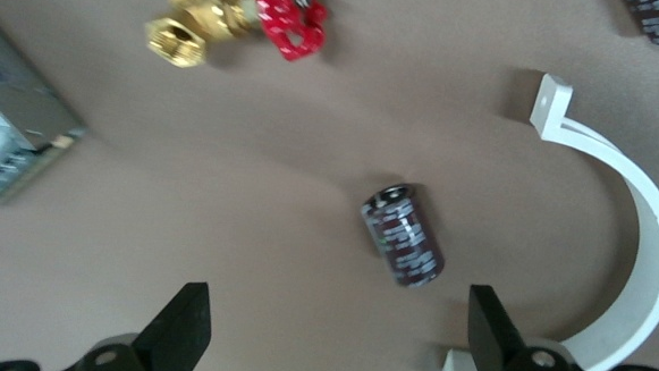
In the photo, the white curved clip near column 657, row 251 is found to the right of the gripper.
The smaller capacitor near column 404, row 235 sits 2.6 inches from the gripper's fingertips.
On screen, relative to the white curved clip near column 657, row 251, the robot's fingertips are lower.
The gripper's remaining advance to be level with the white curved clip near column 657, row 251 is 2.1 inches.
